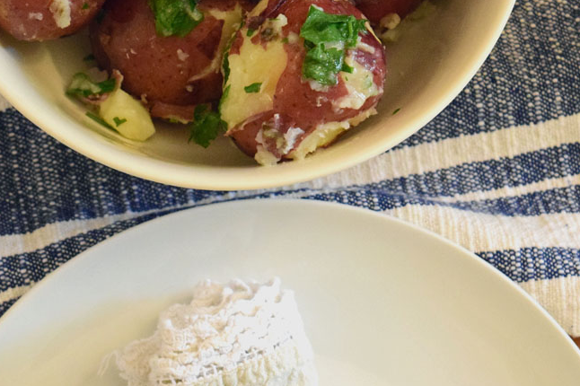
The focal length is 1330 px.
* **camera-to-red potato at x=293, y=91 distance:** 0.432 m
* **the spot at x=357, y=75 distance from lens:** 0.434 m
* **far object the spot at x=154, y=293 vs the spot at x=489, y=4:** the spot at x=154, y=293
* **the spot at x=250, y=339 range from camera:** 0.495 m
